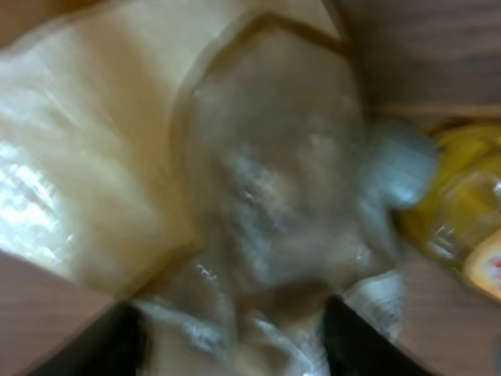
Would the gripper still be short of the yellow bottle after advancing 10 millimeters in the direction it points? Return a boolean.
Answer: True
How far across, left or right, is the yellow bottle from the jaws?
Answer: Right by 84 millimeters.
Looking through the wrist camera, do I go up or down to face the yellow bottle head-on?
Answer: Up.
